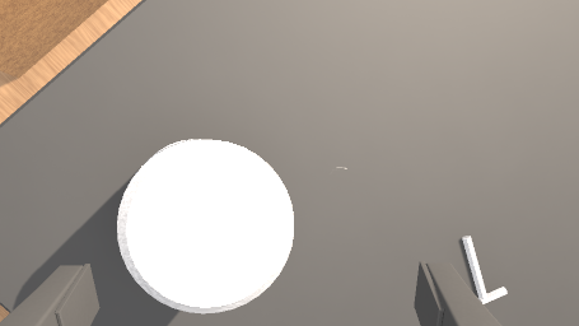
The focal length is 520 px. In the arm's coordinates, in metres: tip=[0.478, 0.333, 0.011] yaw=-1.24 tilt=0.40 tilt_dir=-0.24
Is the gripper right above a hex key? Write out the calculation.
Hex key: at (479, 275)
Going straight down, the gripper lands at: (222, 229)
Error right in the image ≈ 0.187 m
Error up in the image ≈ -0.059 m
Image right, in the arm's axes = (cos(yaw), sin(yaw)) = (cos(-1.24), sin(-1.24)) = (0.325, -0.946)
Image up, in the arm's axes = (-sin(yaw), cos(yaw)) = (0.946, 0.325)
Move = error right * image right + error up * image up = 0.187 * (0.325, -0.946) + (-0.059) * (0.946, 0.325) = (0.005, -0.196) m
Target = tip + move = (0.478, 0.333) + (0.005, -0.196) = (0.483, 0.137) m
Distance to move = sqrt(0.005^2 + (-0.196)^2) = 0.196 m
Lined up (within 0.02 m)? 0.196 >= 0.02, so no
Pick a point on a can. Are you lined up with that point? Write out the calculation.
Can: at (205, 226)
Going straight down, the gripper lands at: (222, 229)
Error right in the image ≈ -0.007 m
Error up in the image ≈ 0.001 m
Image right, in the arm's axes = (cos(yaw), sin(yaw)) = (cos(-1.24), sin(-1.24)) = (0.325, -0.946)
Image up, in the arm's axes = (-sin(yaw), cos(yaw)) = (0.946, 0.325)
Move = error right * image right + error up * image up = -0.007 * (0.325, -0.946) + 0.001 * (0.946, 0.325) = (-0.001, 0.007) m
Target = tip + move = (0.478, 0.333) + (-0.001, 0.007) = (0.477, 0.340) m
Distance to move = sqrt((-0.001)^2 + 0.007^2) = 0.007 m
Lined up (within 0.02 m)? 0.007 < 0.02, so yes
